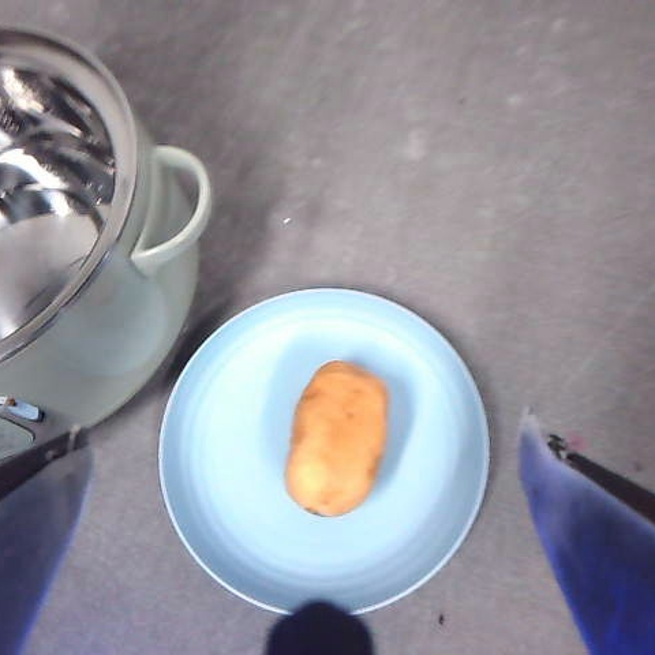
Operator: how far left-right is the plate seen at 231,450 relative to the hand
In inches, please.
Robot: left: 2.0
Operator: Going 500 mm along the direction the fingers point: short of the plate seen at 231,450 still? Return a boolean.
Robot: False
